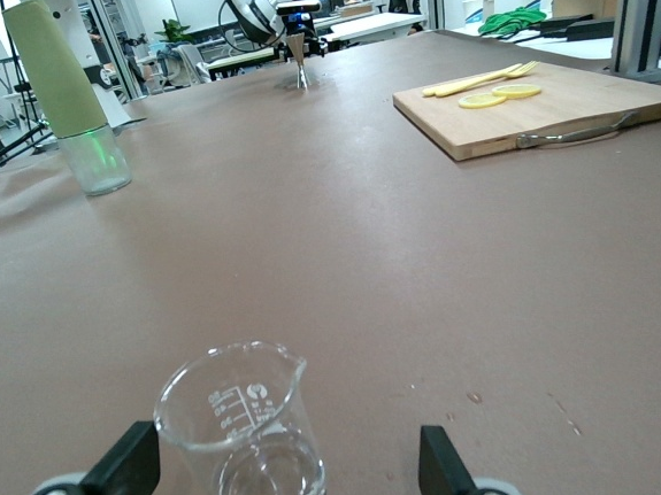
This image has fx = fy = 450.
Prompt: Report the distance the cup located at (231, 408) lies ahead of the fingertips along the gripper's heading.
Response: It's 0.8in.

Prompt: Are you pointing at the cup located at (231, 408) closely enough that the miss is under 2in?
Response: yep

